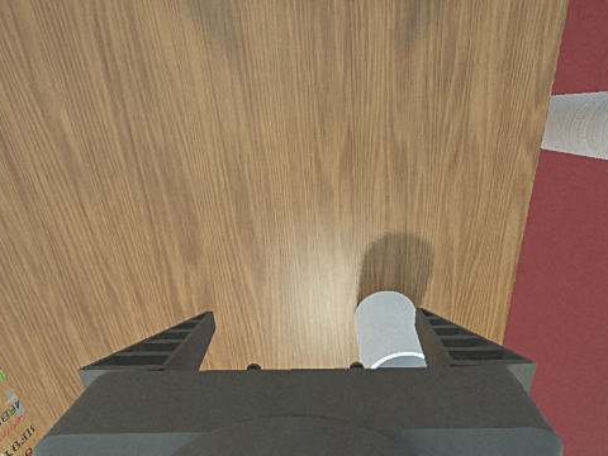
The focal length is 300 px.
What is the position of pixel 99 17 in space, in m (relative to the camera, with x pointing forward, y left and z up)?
(0.243, 0.151, 0.156)

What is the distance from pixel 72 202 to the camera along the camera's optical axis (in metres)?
0.298

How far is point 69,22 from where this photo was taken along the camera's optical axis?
246mm

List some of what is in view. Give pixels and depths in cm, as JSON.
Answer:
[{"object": "mug", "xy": [388, 332], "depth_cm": 25.2}]

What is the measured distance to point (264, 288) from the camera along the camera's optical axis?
31.7 centimetres

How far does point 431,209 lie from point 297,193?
0.412 feet

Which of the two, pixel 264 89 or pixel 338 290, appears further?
pixel 338 290

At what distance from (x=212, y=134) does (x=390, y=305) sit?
0.729ft

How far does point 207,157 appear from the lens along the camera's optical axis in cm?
27.4

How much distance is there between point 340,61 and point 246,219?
15.7cm

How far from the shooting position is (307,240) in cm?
29.5

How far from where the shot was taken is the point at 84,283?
329 millimetres

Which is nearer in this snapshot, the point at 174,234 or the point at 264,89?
the point at 264,89

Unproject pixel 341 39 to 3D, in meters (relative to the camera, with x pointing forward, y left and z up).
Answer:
(0.233, -0.030, 0.144)

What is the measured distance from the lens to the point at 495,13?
21.7cm

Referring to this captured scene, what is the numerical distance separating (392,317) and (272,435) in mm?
229

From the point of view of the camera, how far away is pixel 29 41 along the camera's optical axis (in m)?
0.253
